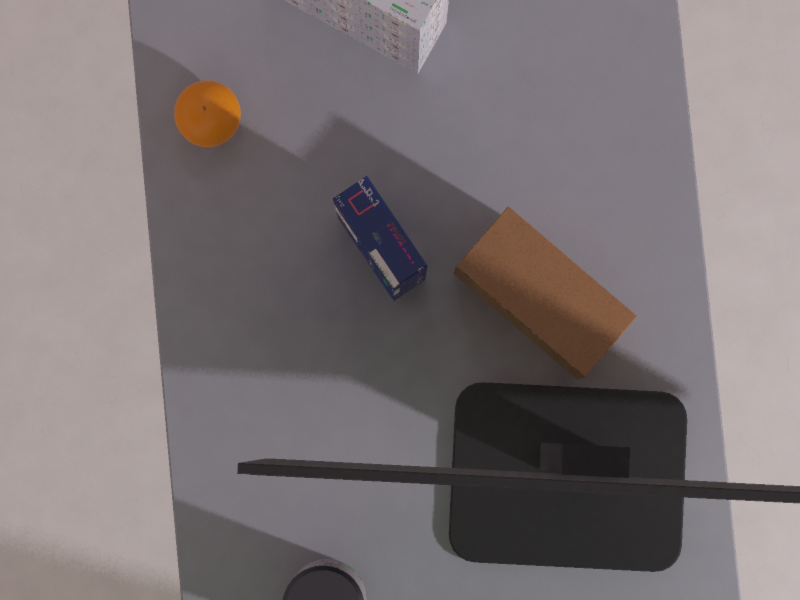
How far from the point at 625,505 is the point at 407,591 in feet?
0.726

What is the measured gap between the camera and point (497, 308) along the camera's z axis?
1983mm

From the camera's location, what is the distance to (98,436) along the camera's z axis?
115.34 inches

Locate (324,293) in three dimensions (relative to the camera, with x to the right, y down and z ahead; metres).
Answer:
(-0.072, -0.006, 2.015)

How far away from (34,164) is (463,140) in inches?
43.00

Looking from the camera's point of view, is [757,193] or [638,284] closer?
[638,284]

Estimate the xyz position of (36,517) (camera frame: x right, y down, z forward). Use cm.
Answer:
(-50.3, 30.1, 292.2)

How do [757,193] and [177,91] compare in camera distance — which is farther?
[757,193]

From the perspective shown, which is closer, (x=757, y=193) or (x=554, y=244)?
(x=554, y=244)

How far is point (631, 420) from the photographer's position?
1.997m

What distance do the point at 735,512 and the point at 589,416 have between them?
0.986 metres

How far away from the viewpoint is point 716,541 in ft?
6.560

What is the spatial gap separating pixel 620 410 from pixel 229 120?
18.04 inches

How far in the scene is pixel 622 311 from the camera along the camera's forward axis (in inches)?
75.80

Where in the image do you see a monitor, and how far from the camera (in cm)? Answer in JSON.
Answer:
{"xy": [558, 518], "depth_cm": 199.1}

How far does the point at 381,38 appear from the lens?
1950mm

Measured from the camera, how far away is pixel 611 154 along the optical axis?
2.023 m

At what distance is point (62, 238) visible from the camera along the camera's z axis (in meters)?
2.948
